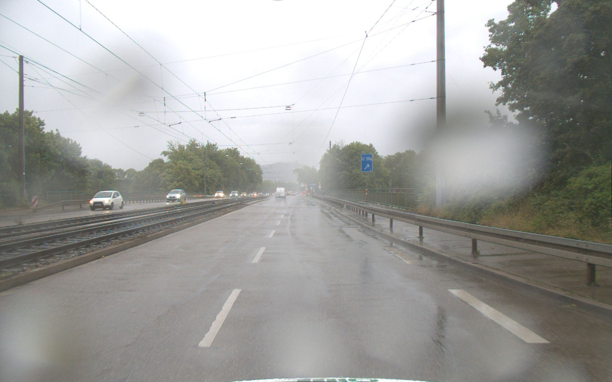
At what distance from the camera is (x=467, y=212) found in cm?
2171

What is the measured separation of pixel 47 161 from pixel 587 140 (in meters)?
47.5

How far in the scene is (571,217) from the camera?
14552 mm

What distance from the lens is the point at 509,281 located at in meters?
8.87

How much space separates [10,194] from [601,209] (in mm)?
41025

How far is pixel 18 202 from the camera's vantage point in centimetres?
4150

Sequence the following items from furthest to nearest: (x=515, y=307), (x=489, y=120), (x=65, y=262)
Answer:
(x=489, y=120), (x=65, y=262), (x=515, y=307)

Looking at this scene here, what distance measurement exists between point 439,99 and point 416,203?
6.56 metres

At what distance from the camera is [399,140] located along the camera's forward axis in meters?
27.5

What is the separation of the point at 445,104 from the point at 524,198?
9.16m

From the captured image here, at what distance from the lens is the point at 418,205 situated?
30.5 m

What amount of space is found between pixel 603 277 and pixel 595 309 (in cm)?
135

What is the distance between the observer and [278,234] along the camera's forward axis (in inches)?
709

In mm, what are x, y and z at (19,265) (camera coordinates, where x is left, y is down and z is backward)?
(5012, 1272, -8845)

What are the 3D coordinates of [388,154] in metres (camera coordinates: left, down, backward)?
(-4.13, -1.69, -27.50)

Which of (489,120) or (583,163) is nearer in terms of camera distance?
(583,163)

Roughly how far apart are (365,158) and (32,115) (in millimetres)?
37566

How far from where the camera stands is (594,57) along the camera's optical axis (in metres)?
16.6

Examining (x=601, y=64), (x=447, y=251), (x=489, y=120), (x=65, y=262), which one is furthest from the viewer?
(x=489, y=120)

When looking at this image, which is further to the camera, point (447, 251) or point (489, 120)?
point (489, 120)

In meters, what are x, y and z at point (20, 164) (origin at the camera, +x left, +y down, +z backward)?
(25.08, -1.95, -44.48)

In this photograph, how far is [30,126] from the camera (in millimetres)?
47088

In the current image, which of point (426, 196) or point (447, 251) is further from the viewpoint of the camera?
point (426, 196)
